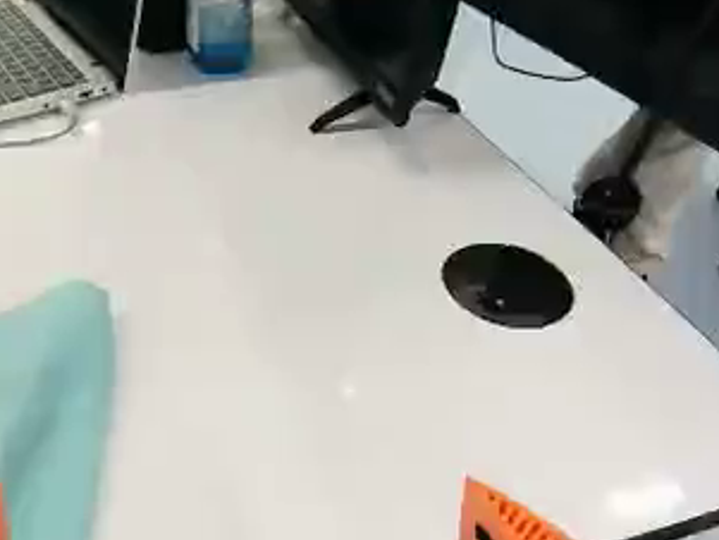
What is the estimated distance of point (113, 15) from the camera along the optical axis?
60.1 centimetres

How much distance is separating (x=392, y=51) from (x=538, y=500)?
1.187 ft

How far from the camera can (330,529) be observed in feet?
0.908

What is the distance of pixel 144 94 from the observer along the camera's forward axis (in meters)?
0.605

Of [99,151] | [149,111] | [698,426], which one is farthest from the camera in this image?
[149,111]

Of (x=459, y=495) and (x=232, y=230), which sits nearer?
(x=459, y=495)

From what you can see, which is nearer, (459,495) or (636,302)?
(459,495)

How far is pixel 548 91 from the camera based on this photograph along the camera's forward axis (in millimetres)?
2466

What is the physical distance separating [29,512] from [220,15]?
1.782ft

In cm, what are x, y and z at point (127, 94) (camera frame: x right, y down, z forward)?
(-24.4, -18.6, 60.1)

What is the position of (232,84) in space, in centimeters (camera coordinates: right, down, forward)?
(-13.9, -19.8, 64.2)

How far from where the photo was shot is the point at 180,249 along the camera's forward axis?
42.3cm

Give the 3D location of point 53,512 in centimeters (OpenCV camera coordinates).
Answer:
(-14.7, 11.7, 24.0)

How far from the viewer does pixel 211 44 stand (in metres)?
0.636

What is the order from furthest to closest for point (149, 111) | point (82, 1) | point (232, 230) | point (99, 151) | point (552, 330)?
1. point (82, 1)
2. point (149, 111)
3. point (99, 151)
4. point (232, 230)
5. point (552, 330)

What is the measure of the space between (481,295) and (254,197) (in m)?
0.198

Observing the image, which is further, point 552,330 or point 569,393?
point 552,330

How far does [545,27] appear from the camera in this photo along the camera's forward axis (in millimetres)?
714

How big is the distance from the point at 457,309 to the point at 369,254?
79 mm

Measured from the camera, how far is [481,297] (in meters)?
0.431

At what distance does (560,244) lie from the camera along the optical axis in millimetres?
496

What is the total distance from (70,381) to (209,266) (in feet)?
0.474

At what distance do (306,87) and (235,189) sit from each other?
0.689ft
